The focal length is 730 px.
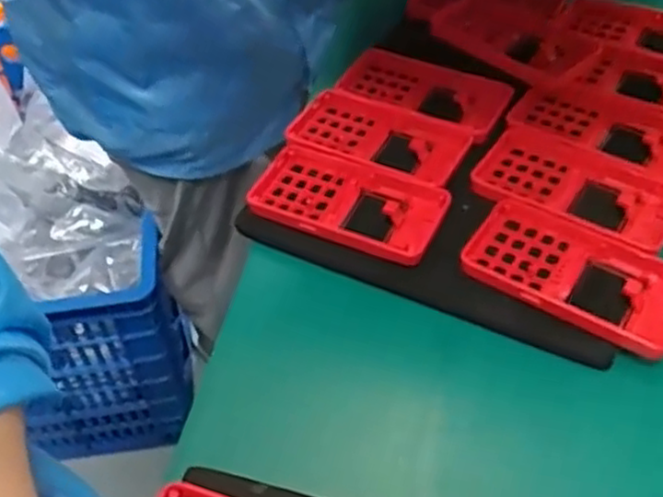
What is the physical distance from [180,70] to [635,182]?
0.372m

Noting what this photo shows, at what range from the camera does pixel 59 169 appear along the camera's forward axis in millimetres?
1249

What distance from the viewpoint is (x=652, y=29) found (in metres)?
0.606

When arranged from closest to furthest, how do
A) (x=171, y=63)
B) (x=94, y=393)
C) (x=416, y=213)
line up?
(x=416, y=213) → (x=171, y=63) → (x=94, y=393)

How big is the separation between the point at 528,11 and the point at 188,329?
0.816 meters

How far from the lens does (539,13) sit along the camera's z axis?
611 mm

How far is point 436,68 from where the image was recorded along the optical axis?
1.858 ft

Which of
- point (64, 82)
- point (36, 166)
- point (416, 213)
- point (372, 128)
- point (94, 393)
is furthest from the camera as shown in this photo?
point (36, 166)

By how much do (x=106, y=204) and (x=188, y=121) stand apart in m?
0.642

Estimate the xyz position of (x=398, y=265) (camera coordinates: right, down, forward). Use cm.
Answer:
(4.1, 1.0, 44.7)

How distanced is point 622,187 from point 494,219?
0.300ft

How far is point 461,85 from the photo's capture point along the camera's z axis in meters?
0.561

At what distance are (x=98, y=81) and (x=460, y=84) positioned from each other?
1.063 feet

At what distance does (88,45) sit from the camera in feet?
2.044

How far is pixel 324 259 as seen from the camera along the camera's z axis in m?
0.453

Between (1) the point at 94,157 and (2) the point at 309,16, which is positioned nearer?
(2) the point at 309,16

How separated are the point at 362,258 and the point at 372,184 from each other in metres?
0.060

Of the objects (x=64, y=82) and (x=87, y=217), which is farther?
(x=87, y=217)

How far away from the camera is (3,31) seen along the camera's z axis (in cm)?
132.2

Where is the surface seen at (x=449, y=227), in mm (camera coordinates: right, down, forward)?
(77, -13, 477)

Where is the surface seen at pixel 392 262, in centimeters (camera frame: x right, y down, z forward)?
(3.7, 0.9, 44.8)

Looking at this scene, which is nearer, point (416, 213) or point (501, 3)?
point (416, 213)

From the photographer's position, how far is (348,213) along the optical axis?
0.479 m
